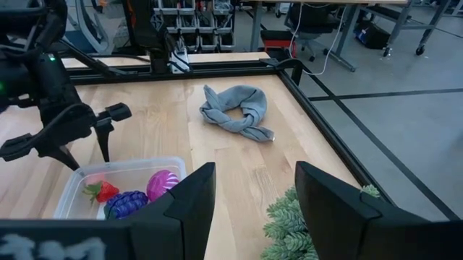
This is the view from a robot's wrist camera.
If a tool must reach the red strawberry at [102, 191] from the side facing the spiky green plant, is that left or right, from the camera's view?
Right
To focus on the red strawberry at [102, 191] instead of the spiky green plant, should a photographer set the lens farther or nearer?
Farther
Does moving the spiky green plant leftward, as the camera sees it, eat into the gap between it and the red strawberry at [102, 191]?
Yes
